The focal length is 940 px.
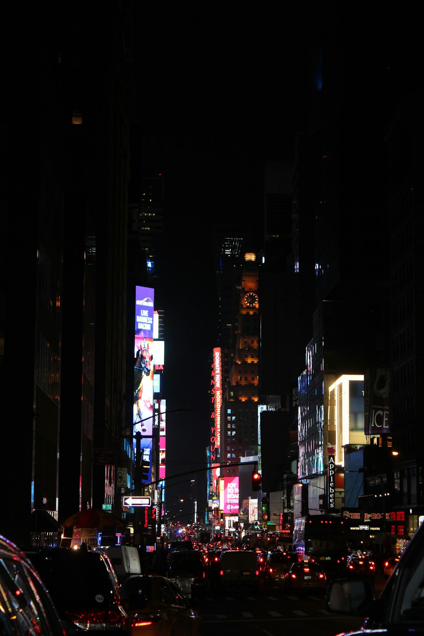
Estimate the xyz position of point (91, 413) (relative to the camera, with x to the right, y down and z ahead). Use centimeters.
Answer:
(-933, 739, 7331)

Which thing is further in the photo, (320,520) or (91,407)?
(91,407)

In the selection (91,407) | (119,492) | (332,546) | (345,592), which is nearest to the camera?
(345,592)

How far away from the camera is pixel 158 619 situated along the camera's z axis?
14.9 m

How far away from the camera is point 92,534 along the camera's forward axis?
48406 mm

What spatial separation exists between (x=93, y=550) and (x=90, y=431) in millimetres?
60842

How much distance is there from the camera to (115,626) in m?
11.0

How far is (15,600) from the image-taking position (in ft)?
15.9

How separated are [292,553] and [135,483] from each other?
10.3 metres

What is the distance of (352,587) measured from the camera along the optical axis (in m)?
6.09

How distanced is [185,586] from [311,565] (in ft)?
25.1

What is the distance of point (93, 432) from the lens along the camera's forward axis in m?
77.5

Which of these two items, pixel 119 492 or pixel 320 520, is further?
pixel 320 520

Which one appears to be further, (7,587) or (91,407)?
(91,407)

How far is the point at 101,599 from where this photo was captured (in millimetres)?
11211

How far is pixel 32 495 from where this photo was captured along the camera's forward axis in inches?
1684

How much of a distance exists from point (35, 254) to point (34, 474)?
10.3 metres

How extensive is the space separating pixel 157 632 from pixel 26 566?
1008 cm

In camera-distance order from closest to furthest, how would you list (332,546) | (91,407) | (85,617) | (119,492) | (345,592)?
(345,592) < (85,617) < (119,492) < (332,546) < (91,407)

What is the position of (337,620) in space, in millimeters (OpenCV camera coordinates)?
(3821, 9238, 28812)

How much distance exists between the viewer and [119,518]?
1848 inches

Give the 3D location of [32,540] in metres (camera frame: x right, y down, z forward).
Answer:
(-8.41, 10.44, 44.38)

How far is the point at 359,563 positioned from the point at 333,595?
43.1m
